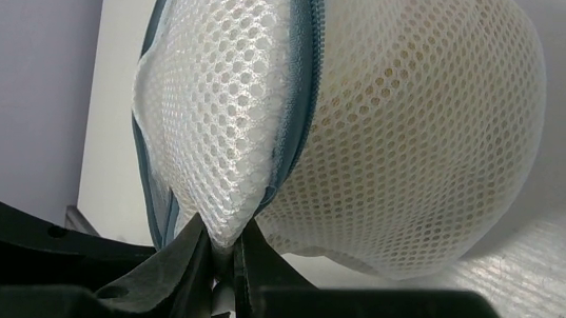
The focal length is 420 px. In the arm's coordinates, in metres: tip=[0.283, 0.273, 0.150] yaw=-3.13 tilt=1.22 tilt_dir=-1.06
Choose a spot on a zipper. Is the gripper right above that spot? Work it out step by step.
Zipper: pixel (300, 71)
Where the gripper would land: (428, 209)
Offset right in the image: about 0.057 m (as if seen from straight overhead; perspective puts the point's pixel left of the landing spot)
Offset up in the image: about 0.034 m
Image right, in the arm's axes = (cos(yaw), sin(yaw)) = (cos(-3.13), sin(-3.13)) = (-1.000, -0.012)
Image up, in the arm's axes = (-sin(yaw), cos(yaw)) = (0.012, -1.000)
Move = offset right * image right + offset up * image up = 0.057 * (-1.000, -0.012) + 0.034 * (0.012, -1.000) = (-0.057, -0.035) m
New position = tip + move = (0.283, 0.273) + (-0.057, -0.035) = (0.226, 0.238) m
Length of the move = sqrt((-0.057)^2 + (-0.035)^2) = 0.067 m
Lined up (within 0.02 m)? 0.067 >= 0.02, so no
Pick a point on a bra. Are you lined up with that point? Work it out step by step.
Bra: pixel (411, 114)
Where the gripper would land: (428, 209)
Offset right in the image: about 0.056 m (as if seen from straight overhead; perspective puts the point's pixel left of the landing spot)
Offset up in the image: about 0.030 m
Image right, in the arm's axes = (cos(yaw), sin(yaw)) = (cos(-3.13), sin(-3.13)) = (-1.000, -0.012)
Image up, in the arm's axes = (-sin(yaw), cos(yaw)) = (0.012, -1.000)
Move = offset right * image right + offset up * image up = 0.056 * (-1.000, -0.012) + 0.030 * (0.012, -1.000) = (-0.056, -0.031) m
New position = tip + move = (0.283, 0.273) + (-0.056, -0.031) = (0.227, 0.242) m
Length of the move = sqrt((-0.056)^2 + (-0.031)^2) = 0.064 m
Lined up (within 0.02 m)? 0.064 >= 0.02, so no
